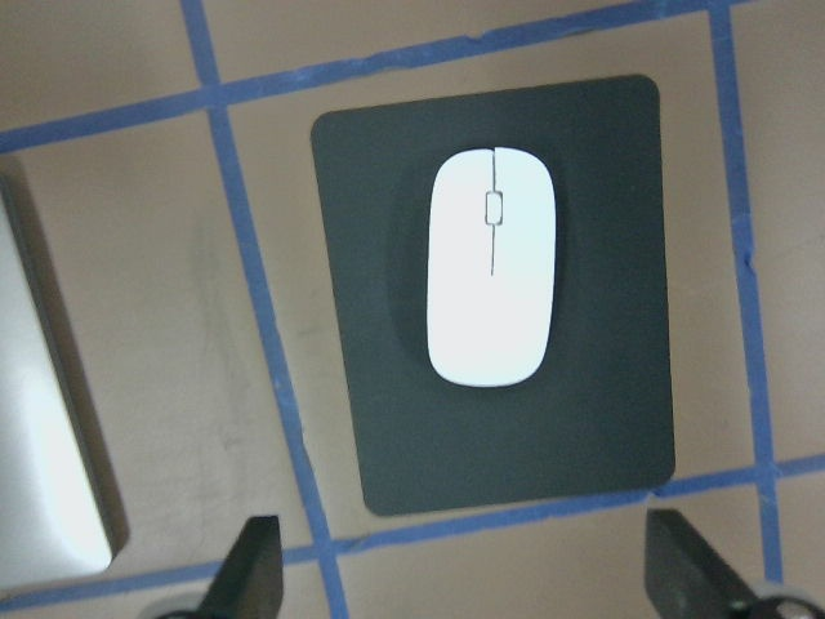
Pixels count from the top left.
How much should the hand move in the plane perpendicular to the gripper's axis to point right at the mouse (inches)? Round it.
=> Move 1 inch to the right and 3 inches up to align with the mouse.
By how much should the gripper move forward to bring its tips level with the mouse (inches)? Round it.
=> About 6 inches.
